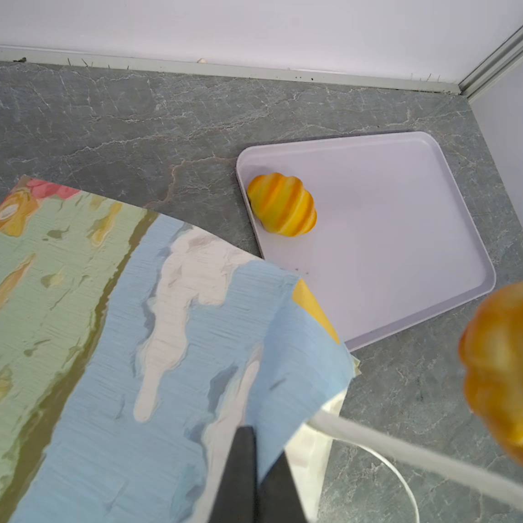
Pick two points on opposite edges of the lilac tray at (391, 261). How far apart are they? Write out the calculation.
Actual size ≈ 27.5 cm
Edges: (325, 139), (406, 327)
Apparent size = √((406 - 325)² + (327 - 139)²) = 205 px
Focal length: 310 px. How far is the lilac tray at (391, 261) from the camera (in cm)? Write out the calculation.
Depth = focal length × actual size / apparent size = 310 × 27.5 / 205 = 41.6 cm
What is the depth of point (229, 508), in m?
0.065
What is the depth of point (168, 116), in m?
0.392
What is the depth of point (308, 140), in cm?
45.5
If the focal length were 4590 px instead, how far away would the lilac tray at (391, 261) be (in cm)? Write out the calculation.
Depth = focal length × actual size / apparent size = 4590 × 27.5 / 205 = 615.7 cm
